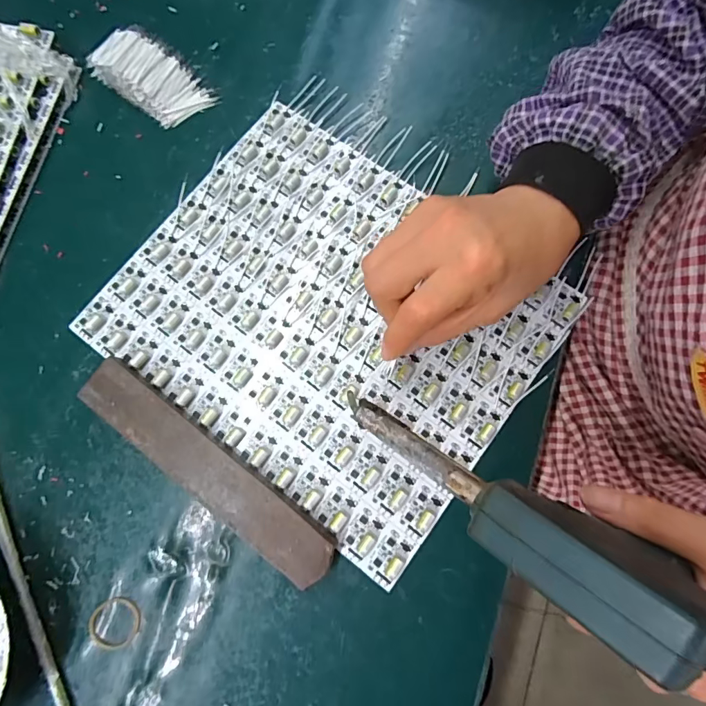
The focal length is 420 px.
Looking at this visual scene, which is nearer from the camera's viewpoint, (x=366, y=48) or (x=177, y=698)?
(x=177, y=698)

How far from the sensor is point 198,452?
0.275 m

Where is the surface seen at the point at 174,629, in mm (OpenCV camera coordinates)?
(-113, 175, 269)

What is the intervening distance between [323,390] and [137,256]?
0.579 feet

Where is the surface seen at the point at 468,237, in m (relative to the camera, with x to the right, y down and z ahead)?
(0.056, -0.055, 0.203)

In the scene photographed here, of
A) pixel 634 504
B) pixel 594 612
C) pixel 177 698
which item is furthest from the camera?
pixel 177 698

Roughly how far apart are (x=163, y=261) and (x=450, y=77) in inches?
10.91

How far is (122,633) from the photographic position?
0.883 feet

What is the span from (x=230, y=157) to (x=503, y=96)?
22.7 cm

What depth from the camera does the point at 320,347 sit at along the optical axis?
0.303 metres

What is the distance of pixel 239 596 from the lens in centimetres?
27.2

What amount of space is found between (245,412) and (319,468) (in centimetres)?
6.5

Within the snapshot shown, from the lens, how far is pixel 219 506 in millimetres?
270

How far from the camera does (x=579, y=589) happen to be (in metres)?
0.153

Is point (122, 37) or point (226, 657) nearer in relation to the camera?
point (226, 657)

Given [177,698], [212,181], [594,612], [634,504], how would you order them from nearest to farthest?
[594,612], [634,504], [177,698], [212,181]

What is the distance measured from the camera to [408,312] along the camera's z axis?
225mm

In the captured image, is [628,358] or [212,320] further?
[628,358]

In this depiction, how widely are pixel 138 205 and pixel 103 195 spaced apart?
0.030 meters

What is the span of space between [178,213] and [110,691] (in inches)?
12.77

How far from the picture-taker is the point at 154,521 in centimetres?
28.3

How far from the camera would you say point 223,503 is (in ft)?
0.886

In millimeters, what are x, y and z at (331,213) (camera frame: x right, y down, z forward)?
(-17, -106, 320)
